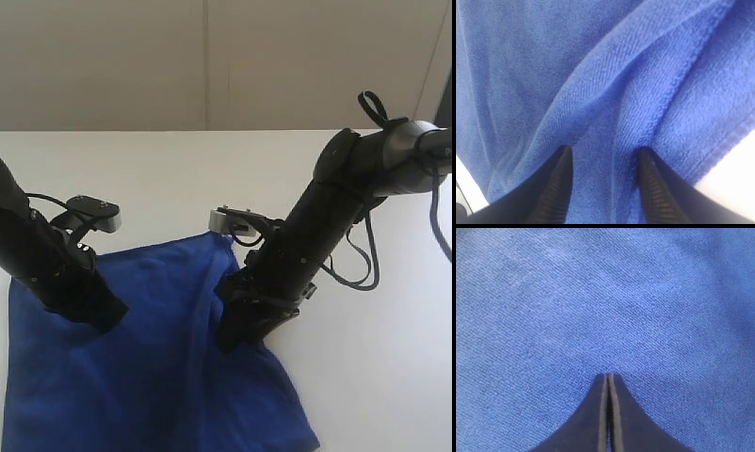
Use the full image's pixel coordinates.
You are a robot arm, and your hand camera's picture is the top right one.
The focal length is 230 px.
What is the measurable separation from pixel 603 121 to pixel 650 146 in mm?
33

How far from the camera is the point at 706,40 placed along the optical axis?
9.9cm

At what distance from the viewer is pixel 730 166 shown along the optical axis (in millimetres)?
104

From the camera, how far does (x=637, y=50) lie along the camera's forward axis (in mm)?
105

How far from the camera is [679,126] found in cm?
11.1

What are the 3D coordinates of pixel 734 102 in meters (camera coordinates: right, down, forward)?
(0.055, -0.004, 0.100)

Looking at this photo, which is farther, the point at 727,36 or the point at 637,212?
the point at 637,212

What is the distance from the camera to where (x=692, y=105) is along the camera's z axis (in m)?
0.11

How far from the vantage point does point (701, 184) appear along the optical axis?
113 millimetres

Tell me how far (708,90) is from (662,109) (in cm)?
2.2

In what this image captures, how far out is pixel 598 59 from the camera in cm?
11.2

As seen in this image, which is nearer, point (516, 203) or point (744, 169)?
point (516, 203)

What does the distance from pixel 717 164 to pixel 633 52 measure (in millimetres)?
64

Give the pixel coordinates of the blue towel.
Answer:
(525, 70)

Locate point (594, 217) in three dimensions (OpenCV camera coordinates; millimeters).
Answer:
(-7, 68, 154)

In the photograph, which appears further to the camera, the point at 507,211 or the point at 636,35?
the point at 636,35

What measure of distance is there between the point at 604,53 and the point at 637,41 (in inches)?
0.65

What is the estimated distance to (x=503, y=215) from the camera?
0.206 ft
